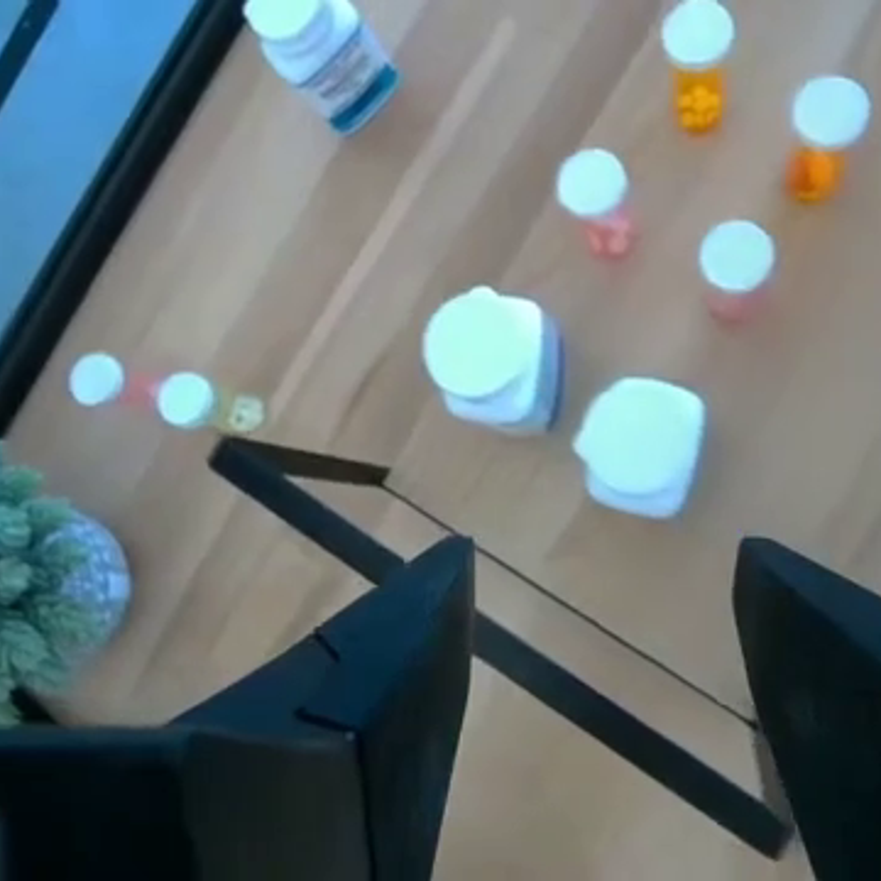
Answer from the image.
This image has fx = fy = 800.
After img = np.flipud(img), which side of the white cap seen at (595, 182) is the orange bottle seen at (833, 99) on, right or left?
right

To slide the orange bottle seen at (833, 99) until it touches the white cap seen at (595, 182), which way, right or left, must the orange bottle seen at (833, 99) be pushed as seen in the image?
left

